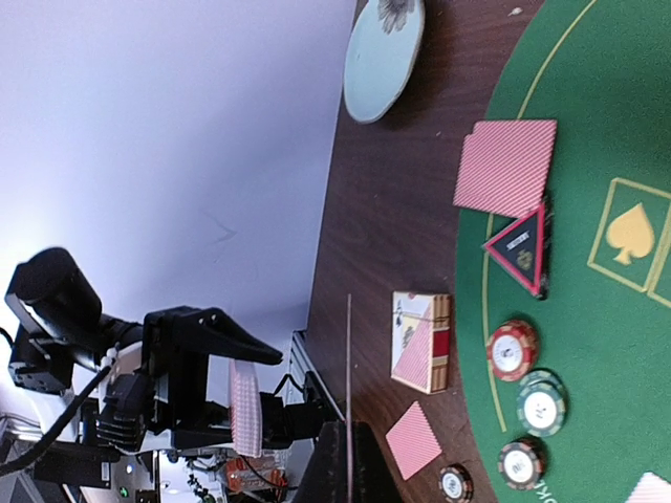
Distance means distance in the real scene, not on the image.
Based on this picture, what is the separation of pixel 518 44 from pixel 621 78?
3.87 inches

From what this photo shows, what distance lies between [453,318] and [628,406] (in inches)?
6.87

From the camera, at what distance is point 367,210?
0.460 m

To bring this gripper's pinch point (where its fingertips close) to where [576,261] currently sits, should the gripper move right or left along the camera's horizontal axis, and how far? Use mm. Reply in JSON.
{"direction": "right", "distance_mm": 147}

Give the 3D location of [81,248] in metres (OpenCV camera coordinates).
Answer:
(-0.475, 0.000, 0.532)

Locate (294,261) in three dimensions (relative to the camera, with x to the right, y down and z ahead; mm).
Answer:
(-88, 24, 668)

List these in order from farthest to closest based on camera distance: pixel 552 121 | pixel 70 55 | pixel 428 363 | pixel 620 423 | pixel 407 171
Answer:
pixel 70 55 > pixel 407 171 > pixel 428 363 > pixel 552 121 > pixel 620 423

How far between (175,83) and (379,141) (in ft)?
1.158

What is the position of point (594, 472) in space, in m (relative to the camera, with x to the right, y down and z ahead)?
(0.161, 0.141, 0.154)

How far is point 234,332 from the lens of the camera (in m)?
0.270

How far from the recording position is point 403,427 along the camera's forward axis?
1.178 ft

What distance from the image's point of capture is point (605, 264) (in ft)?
0.564

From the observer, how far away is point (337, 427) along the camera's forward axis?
88 millimetres

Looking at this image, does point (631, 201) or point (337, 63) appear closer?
point (631, 201)

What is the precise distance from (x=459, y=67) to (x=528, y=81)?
0.092m

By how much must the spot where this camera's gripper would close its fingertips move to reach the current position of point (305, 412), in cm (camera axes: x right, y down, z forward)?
(-5.8, 20.6, 43.3)

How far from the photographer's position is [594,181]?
7.03 inches

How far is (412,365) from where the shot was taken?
32.1cm

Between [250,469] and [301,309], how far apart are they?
1.628ft

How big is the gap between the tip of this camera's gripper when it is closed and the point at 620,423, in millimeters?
179

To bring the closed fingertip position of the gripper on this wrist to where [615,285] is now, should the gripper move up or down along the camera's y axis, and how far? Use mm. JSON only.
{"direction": "up", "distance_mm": 33}

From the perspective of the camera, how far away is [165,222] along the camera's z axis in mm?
572

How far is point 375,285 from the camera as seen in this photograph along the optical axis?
0.432 m

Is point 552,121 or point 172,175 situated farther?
point 172,175

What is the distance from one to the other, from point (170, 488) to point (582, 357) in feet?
14.086

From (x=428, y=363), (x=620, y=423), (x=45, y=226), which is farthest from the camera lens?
(x=45, y=226)

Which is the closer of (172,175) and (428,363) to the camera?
(428,363)
